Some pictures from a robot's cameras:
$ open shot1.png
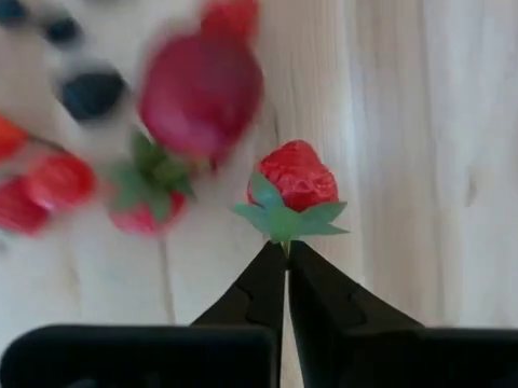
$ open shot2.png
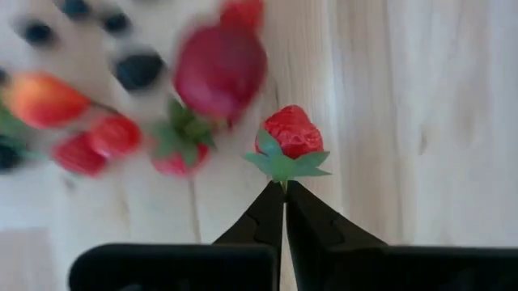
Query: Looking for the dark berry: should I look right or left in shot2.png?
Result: Left
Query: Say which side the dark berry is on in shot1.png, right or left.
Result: Left
